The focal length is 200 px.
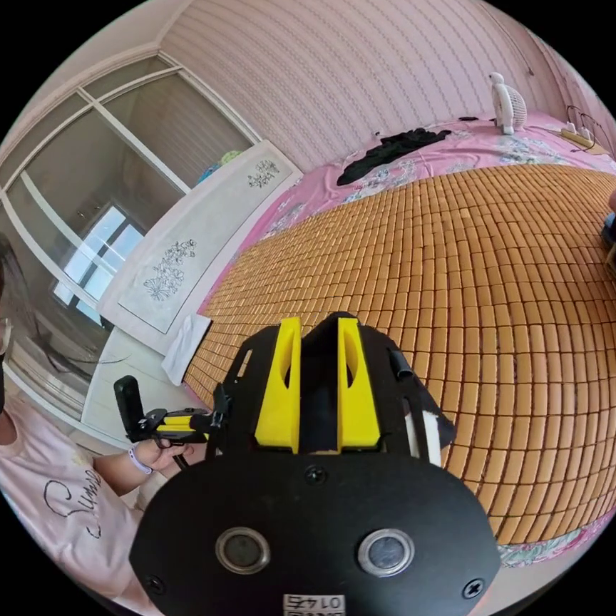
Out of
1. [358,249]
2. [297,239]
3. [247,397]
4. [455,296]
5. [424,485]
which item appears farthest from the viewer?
[297,239]

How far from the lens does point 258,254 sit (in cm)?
110.2

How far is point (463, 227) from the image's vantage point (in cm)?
36.9

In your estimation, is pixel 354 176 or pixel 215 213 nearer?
pixel 354 176

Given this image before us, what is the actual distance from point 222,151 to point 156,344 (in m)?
2.03

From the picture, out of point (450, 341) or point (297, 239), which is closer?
point (450, 341)

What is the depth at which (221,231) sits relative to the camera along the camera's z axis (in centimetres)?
133.7

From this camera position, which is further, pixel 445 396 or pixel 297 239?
pixel 297 239

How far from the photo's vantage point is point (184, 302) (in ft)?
3.77

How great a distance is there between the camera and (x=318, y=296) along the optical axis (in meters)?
0.54

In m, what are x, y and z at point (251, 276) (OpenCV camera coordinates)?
(-0.276, -0.155, 0.951)

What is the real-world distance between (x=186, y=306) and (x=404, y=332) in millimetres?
1262

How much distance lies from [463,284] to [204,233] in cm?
147.1

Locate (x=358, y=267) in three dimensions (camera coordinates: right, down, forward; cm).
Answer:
(13.1, -10.6, 51.0)

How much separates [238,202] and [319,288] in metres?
1.32

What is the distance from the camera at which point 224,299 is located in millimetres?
1022

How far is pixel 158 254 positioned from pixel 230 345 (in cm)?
91.3

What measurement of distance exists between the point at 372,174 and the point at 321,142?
1.16 m

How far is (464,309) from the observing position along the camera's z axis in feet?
0.92

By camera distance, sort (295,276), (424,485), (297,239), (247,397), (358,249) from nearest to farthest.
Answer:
(424,485) < (247,397) < (358,249) < (295,276) < (297,239)

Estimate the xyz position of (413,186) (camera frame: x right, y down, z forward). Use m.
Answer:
(0.375, -0.441, 0.587)

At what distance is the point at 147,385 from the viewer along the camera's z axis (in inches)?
40.30

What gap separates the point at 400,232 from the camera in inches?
19.41
